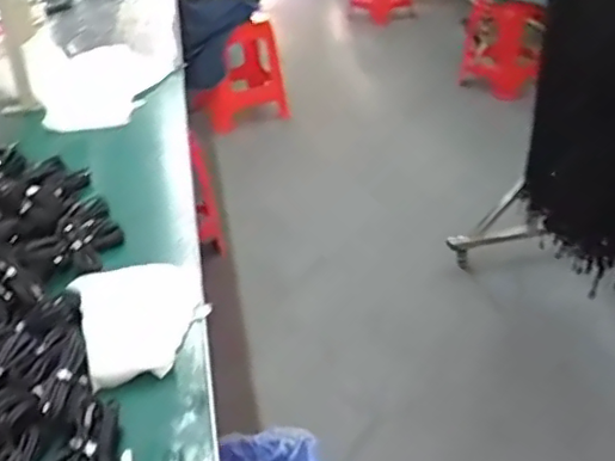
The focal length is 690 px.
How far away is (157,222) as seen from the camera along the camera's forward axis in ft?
5.151

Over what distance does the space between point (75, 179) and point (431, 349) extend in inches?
45.79

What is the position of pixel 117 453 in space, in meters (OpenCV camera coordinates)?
(-0.184, 0.216, 0.665)

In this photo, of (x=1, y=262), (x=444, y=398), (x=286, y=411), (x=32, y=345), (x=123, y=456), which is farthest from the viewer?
(x=286, y=411)

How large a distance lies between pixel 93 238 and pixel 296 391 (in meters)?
1.206

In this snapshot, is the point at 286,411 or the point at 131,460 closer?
the point at 131,460

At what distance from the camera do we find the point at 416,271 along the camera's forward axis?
211.5cm

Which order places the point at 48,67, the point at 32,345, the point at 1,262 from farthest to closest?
the point at 48,67 > the point at 1,262 > the point at 32,345

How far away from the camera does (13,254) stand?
86.9cm

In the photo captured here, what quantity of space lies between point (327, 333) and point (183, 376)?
4.391ft

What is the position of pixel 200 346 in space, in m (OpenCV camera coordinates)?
(-0.124, 0.134, 0.794)

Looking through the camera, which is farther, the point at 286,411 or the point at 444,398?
the point at 286,411

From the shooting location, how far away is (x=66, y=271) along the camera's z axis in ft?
3.020

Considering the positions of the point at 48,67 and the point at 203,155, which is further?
the point at 203,155

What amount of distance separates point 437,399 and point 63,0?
1.747m

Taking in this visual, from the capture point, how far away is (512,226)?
2.169 meters

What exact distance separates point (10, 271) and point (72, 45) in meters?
1.145

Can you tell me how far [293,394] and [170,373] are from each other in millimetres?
1325

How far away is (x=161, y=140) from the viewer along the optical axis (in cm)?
154.1

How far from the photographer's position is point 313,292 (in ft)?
7.155

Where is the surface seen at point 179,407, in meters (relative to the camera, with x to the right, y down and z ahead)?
(-0.135, 0.187, 0.727)

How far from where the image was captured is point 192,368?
76.4 centimetres

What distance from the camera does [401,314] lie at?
6.642ft
